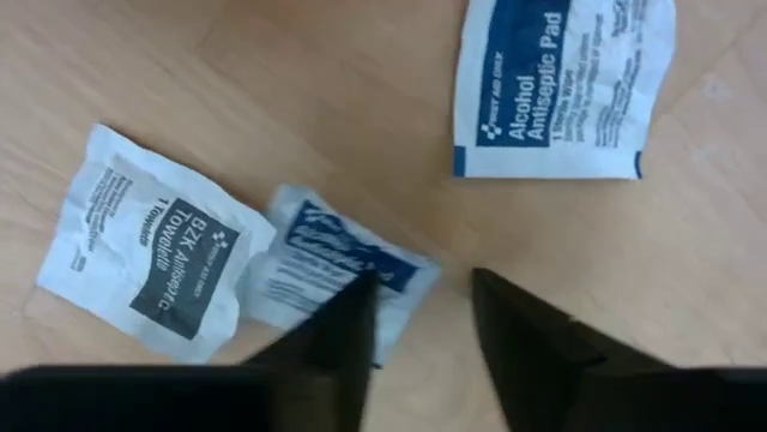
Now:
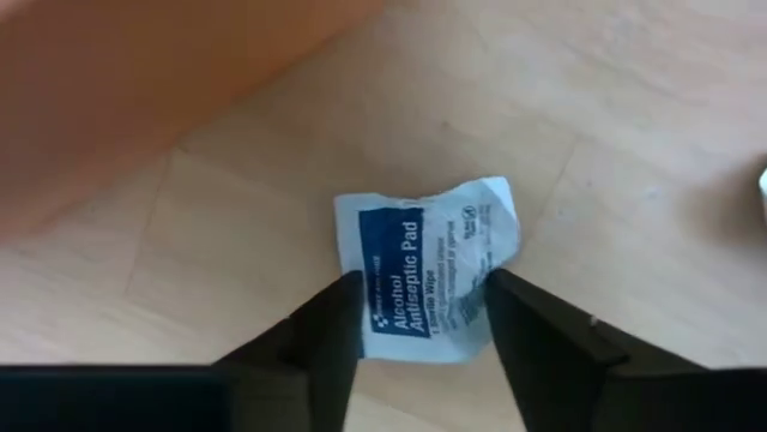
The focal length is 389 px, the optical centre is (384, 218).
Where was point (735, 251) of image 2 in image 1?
out of view
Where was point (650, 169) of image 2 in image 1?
out of view
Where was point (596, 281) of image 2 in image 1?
[691, 193]
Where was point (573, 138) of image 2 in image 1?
[736, 26]
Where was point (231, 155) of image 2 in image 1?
out of view
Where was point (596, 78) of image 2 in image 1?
out of view
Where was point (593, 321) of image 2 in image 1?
on the gripper
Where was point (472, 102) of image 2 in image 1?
out of view
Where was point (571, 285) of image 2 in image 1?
[666, 190]
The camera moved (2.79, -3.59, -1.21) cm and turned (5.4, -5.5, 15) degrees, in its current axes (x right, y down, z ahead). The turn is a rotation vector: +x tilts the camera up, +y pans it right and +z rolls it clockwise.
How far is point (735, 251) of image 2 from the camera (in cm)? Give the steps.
In image 1: out of view, so can't triangulate
Estimated depth ≈ 10.2 cm
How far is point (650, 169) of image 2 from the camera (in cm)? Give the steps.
In image 1: out of view, so can't triangulate
Estimated depth ≈ 9.8 cm
